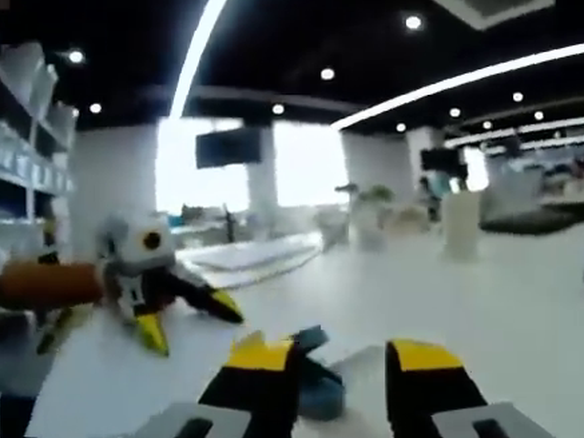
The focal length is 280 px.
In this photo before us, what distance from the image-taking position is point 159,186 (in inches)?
164.76

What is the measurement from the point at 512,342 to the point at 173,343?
31.2cm

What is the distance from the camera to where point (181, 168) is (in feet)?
14.30

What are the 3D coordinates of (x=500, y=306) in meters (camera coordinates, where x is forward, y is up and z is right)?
(0.234, -0.097, 0.219)

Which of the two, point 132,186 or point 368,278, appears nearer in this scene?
point 368,278

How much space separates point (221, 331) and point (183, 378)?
0.09 meters

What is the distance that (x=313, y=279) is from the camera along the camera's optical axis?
1.554 feet

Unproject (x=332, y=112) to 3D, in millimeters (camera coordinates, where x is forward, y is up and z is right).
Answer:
(5509, 2180, 778)

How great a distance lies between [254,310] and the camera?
0.34 meters

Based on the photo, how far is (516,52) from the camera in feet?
8.13

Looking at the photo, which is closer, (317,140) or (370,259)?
(370,259)

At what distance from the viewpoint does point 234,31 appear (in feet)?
8.96

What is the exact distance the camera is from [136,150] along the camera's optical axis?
159.03 inches

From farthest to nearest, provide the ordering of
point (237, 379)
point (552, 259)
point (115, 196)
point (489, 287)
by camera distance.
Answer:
point (115, 196) → point (552, 259) → point (489, 287) → point (237, 379)

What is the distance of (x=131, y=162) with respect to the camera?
4.00 m

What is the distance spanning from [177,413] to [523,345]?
0.776ft

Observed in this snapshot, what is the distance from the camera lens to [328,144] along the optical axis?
5528 mm

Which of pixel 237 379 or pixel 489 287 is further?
pixel 489 287

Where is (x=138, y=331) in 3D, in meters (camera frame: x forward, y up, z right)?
(0.278, -0.129, -0.184)

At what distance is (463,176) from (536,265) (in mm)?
4359

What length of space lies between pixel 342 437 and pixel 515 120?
632.8 cm

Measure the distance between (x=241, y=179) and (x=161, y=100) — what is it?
2.00 metres

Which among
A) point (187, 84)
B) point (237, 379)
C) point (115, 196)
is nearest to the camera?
point (237, 379)
